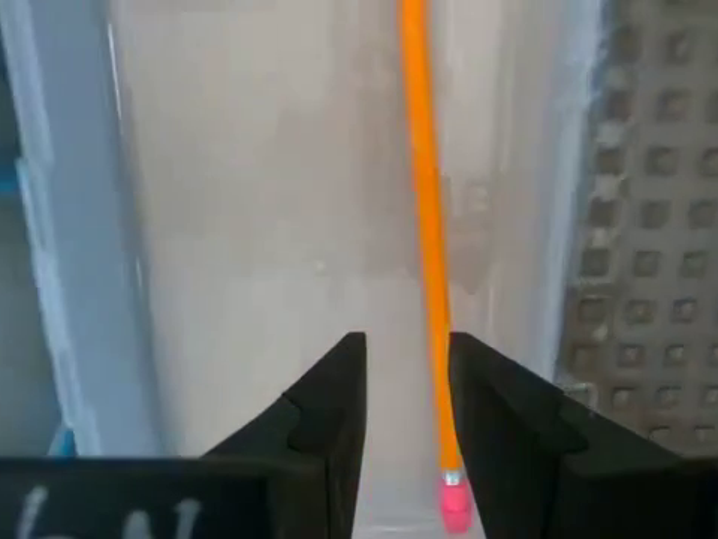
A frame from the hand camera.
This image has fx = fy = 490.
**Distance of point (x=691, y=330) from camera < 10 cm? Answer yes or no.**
no

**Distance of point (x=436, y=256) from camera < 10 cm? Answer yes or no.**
no

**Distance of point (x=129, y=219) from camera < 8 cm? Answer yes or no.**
no

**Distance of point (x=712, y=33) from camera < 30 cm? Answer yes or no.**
yes

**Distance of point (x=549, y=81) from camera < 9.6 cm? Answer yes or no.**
no

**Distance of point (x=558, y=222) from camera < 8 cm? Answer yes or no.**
no

